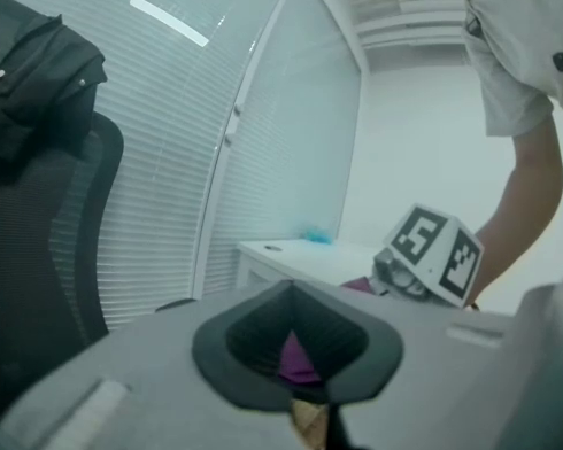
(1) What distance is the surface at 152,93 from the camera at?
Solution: 12.0 in
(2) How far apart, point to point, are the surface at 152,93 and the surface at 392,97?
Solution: 75.0 in
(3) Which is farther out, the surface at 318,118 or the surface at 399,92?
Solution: the surface at 399,92
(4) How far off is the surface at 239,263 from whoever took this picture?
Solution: 24.1 in
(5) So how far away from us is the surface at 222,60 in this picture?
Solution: 15.6 in
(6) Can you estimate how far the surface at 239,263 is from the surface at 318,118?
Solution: 33.7 in
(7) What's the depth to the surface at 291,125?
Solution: 27.8 in
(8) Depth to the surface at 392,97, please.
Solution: 47.8 in
